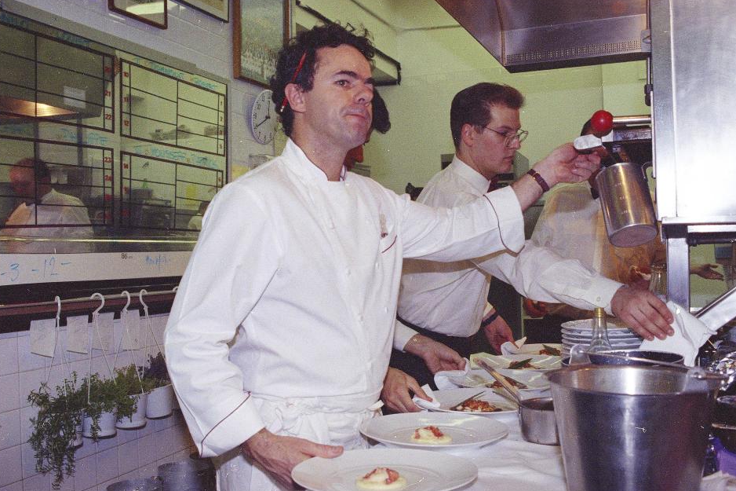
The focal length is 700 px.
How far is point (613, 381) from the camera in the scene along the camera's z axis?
3.55 ft

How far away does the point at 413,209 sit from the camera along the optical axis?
7.14 ft

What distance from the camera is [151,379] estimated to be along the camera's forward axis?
3139mm

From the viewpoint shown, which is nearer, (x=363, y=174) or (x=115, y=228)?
(x=115, y=228)

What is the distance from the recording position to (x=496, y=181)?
18.9 feet

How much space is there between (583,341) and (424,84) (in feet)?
16.2

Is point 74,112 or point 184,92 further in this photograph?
point 184,92

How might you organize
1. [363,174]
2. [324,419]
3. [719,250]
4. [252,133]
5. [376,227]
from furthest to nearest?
[363,174] → [252,133] → [719,250] → [376,227] → [324,419]

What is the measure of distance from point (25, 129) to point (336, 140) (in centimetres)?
139

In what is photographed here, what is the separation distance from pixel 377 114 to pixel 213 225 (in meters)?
1.01

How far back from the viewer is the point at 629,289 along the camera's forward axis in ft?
6.04

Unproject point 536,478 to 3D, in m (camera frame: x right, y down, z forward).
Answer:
(0.30, 0.41, 1.23)

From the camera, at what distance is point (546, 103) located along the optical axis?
20.7 feet

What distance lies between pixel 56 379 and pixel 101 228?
2.15ft

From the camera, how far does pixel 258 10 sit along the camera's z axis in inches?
165

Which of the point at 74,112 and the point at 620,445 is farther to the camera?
the point at 74,112

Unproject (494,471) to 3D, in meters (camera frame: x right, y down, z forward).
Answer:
(0.23, 0.42, 1.28)

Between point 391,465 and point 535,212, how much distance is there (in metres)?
5.12

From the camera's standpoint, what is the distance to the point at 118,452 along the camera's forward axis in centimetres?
310

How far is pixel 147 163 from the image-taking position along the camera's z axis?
328 centimetres

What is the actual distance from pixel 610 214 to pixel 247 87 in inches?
121

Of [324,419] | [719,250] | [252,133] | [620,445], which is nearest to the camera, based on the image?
[620,445]

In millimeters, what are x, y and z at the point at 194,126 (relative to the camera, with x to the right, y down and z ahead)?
(-912, -622, 3643)
